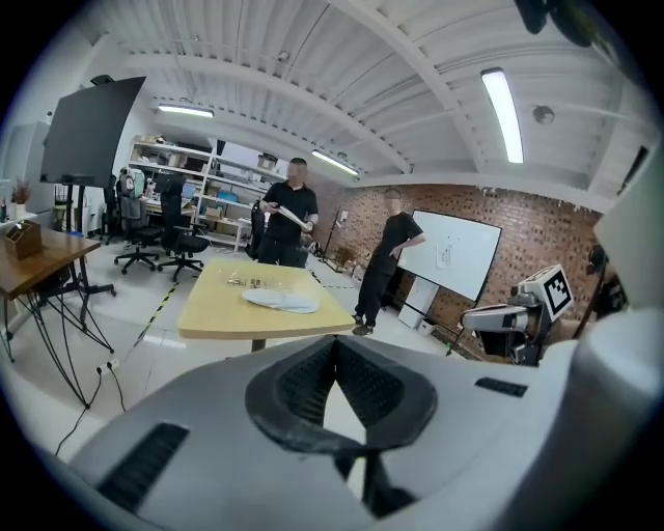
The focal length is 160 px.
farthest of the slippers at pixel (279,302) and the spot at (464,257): The spot at (464,257)
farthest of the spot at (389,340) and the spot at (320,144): The spot at (320,144)
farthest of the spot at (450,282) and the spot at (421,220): The spot at (421,220)
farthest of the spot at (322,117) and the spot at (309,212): The spot at (322,117)
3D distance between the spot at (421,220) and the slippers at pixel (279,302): 2.20 meters
